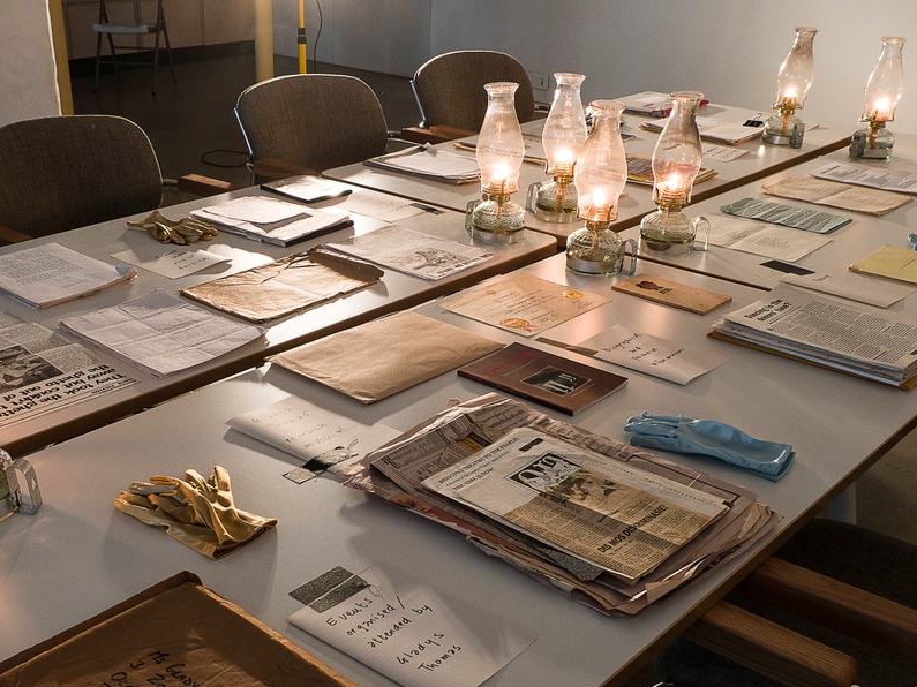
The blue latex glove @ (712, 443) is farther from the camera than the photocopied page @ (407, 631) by 0.9 feet.
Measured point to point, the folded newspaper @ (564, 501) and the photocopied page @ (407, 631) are 0.8 feet apart.
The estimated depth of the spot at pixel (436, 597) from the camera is 4.0 feet.
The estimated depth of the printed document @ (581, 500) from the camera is 4.4 feet.
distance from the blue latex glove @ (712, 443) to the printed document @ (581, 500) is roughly 0.7 feet
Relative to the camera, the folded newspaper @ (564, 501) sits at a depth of 4.4 feet.
